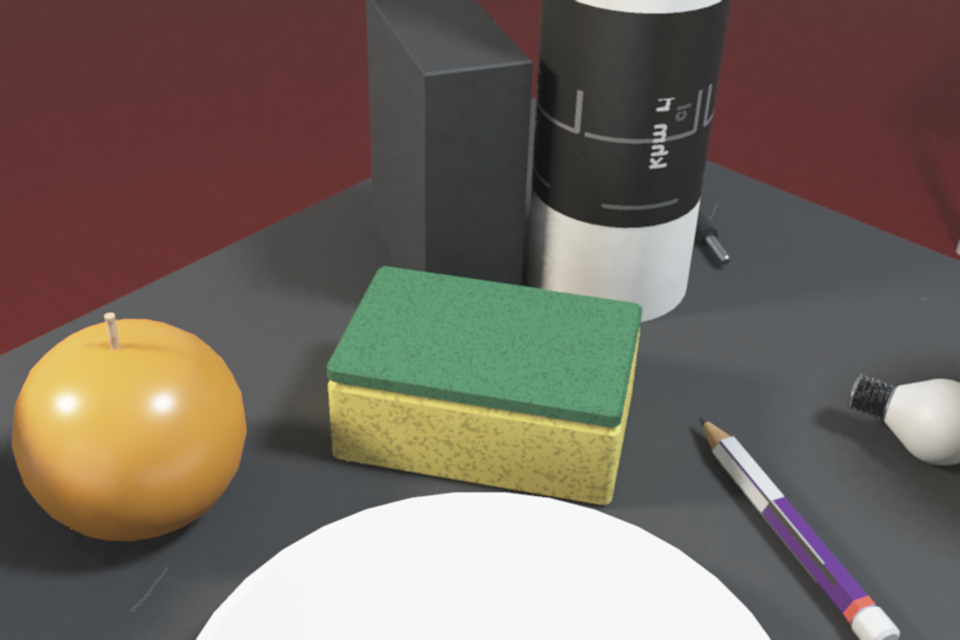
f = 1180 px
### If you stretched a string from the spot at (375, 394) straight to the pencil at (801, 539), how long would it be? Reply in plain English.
The distance from the spot at (375, 394) to the pencil at (801, 539) is 12.6 cm.

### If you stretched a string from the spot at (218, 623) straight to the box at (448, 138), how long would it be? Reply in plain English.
The distance from the spot at (218, 623) to the box at (448, 138) is 17.0 cm.

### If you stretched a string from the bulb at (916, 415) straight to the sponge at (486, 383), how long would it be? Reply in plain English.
The distance from the bulb at (916, 415) to the sponge at (486, 383) is 13.1 cm.

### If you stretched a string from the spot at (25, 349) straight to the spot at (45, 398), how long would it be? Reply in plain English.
The distance from the spot at (25, 349) to the spot at (45, 398) is 10.7 cm.

